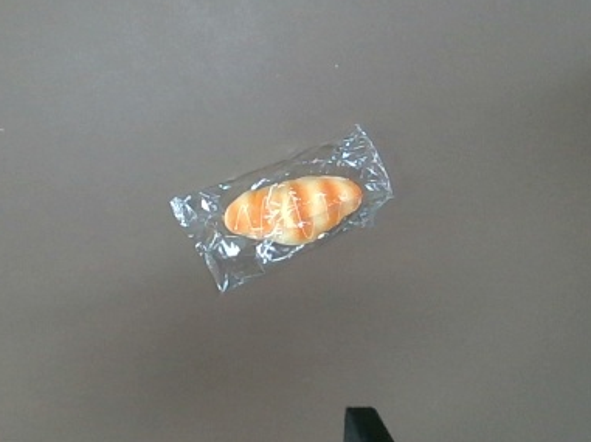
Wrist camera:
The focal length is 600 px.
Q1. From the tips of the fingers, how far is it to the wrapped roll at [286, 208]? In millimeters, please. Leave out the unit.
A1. 431

